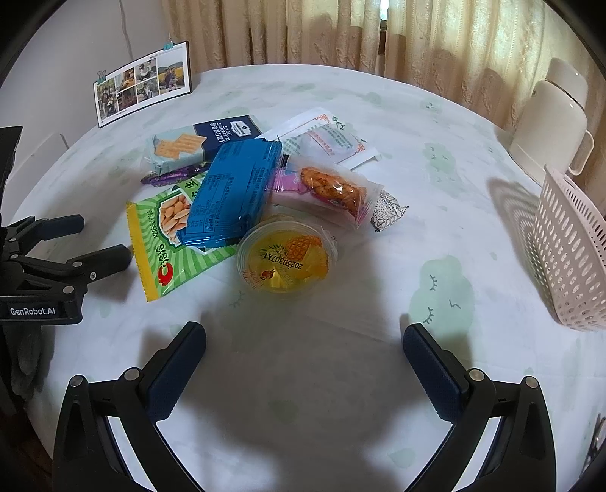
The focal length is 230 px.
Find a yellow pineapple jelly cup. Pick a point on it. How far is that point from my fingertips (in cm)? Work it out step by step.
Where the fingertips would meet: pixel (305, 320), depth ≈ 12.9 cm
Yellow pineapple jelly cup: pixel (286, 261), depth ≈ 10.8 cm
Ahead = object depth − fingertip depth = 10.8 − 12.9 = -2.1 cm
Right of the fingertips ≈ -0.9 cm
Down from the fingertips ≈ -3.4 cm
Distance = √(ahead² + right² + down²) = √((-2.1)² + (-0.9)² + (-3.4)²) = 4.1 cm
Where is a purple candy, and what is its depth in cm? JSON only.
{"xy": [174, 176], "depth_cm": 17.3}
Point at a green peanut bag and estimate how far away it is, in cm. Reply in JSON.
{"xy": [171, 242], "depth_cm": 12.8}
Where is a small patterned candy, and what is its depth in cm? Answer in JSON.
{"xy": [390, 212], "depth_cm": 14.4}
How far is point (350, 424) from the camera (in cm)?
8.5
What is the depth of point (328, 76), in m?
0.356
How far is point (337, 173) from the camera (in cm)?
15.3
